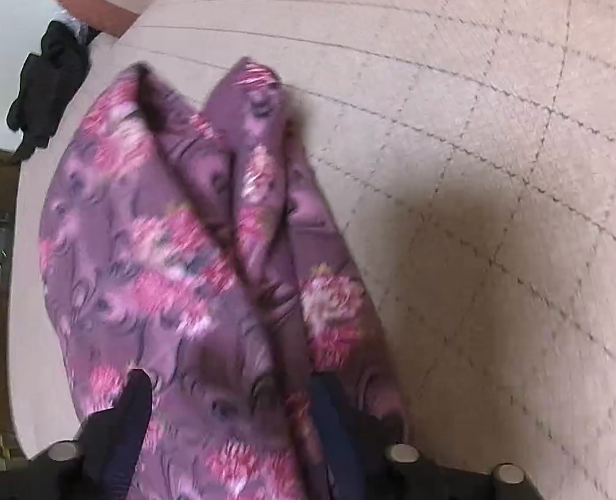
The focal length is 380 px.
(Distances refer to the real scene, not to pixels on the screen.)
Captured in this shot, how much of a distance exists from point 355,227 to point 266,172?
5.0cm

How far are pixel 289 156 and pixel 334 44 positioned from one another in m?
0.079

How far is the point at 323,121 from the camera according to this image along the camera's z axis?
20.3 cm

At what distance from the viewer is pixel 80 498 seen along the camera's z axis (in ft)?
0.176

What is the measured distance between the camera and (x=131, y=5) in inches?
18.00

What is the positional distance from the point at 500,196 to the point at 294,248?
9.5 centimetres

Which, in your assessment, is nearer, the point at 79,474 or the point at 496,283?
the point at 79,474

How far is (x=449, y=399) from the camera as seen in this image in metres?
0.134

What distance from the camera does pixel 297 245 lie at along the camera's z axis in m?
0.176

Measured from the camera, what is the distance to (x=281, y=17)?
0.243 m

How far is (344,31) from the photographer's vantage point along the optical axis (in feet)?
0.664

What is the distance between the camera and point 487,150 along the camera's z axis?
143 mm

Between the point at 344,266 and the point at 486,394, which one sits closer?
the point at 486,394

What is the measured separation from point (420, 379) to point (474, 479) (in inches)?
2.80

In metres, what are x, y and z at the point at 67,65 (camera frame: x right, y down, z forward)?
(-0.402, -0.342, 0.515)

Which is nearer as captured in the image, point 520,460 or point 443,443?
point 520,460

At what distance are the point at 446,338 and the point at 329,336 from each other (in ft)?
0.161

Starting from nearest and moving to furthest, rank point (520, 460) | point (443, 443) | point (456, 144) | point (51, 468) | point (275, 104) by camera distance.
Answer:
point (51, 468), point (520, 460), point (443, 443), point (456, 144), point (275, 104)

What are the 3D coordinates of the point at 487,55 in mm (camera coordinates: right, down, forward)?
(87, -89, 145)

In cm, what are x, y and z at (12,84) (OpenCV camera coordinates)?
(-87.7, -55.1, 82.8)

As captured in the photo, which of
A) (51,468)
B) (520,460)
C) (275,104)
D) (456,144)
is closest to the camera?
(51,468)

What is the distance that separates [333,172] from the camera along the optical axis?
0.632 ft

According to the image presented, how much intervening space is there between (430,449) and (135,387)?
11.4 cm
